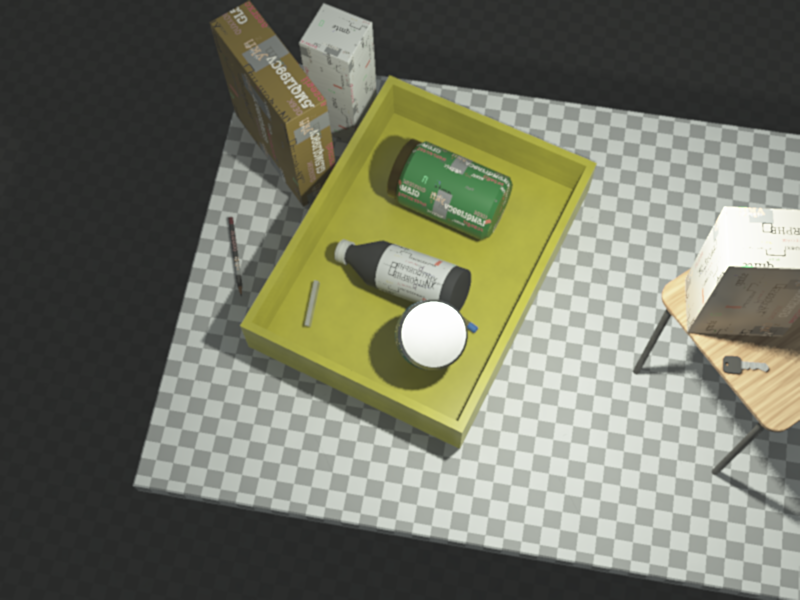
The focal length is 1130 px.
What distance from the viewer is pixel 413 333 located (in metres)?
1.343

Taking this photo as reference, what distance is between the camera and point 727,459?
1304 millimetres

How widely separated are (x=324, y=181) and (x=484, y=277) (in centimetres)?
24.7

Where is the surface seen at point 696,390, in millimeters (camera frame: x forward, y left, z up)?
(1411, -371, -113)

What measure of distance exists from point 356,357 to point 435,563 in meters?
0.708

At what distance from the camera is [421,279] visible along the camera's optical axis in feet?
4.562

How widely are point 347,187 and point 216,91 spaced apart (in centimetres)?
97.6

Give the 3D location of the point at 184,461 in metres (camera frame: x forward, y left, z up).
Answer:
(1.388, 0.265, -0.199)

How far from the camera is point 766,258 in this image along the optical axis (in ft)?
3.372

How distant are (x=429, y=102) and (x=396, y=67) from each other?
0.937 meters

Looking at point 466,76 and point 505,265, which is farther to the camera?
point 466,76

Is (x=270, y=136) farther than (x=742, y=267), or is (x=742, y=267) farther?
(x=270, y=136)

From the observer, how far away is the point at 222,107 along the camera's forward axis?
2.373m

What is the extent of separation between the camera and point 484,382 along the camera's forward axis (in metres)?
1.341

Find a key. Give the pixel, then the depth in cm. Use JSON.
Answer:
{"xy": [740, 365], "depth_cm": 116.7}

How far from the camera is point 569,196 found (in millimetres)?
1514

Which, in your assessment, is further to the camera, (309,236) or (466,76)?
(466,76)

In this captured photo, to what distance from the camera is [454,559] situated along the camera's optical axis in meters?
2.009

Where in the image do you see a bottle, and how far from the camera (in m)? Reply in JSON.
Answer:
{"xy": [406, 272], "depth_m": 1.399}
